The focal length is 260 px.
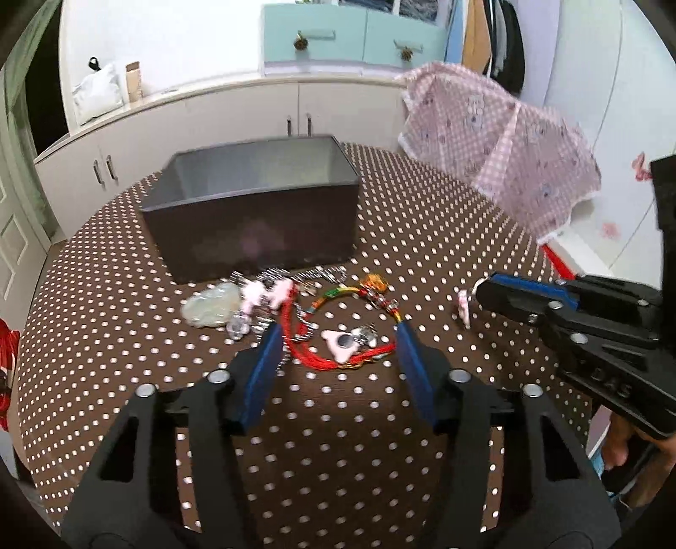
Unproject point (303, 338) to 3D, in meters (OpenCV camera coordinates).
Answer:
(-0.021, 0.044, 0.144)

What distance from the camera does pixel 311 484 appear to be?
0.088m

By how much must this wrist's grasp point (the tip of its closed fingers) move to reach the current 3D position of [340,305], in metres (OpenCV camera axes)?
(0.001, -0.006, 0.036)

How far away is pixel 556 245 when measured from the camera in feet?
2.548

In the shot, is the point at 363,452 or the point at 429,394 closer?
the point at 429,394

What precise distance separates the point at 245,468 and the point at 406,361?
94mm

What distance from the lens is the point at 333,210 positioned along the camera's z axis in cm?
15.7

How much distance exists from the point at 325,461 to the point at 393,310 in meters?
0.100

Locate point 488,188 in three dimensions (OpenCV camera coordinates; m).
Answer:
(0.390, -0.189, 0.590)

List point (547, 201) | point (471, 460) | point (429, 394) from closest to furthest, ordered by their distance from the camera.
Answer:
point (471, 460), point (429, 394), point (547, 201)

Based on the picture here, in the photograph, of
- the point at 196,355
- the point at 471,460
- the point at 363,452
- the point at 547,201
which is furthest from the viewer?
the point at 547,201

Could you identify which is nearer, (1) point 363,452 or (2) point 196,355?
(1) point 363,452

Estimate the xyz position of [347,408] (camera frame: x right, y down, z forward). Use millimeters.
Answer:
(4, 76, 119)

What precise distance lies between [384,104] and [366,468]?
39.06 inches

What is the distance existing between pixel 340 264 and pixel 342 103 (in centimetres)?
79.8

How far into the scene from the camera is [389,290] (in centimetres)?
17.7

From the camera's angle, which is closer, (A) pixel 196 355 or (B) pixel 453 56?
(A) pixel 196 355

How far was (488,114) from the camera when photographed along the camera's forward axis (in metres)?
0.567

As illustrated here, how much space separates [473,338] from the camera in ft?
0.493

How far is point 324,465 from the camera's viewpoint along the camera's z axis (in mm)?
96

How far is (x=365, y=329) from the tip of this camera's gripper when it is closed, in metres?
0.026

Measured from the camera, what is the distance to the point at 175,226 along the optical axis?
0.437 ft

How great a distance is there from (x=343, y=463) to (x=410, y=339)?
7.1cm

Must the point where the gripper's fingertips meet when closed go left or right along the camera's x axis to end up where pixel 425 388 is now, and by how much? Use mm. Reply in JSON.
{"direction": "right", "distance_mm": 27}

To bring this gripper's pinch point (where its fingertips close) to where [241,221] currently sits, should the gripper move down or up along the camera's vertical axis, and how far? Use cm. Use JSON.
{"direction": "up", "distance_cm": 5.8}

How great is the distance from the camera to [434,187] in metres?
0.286

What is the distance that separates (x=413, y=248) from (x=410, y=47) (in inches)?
39.05
